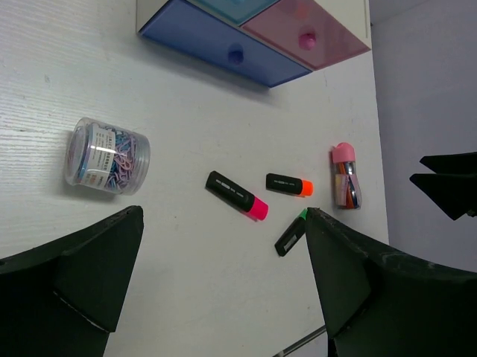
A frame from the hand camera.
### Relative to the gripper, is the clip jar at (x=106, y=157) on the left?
Yes.

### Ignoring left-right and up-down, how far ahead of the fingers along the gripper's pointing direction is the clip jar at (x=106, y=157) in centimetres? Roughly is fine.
8

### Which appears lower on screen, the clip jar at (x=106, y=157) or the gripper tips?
The gripper tips.

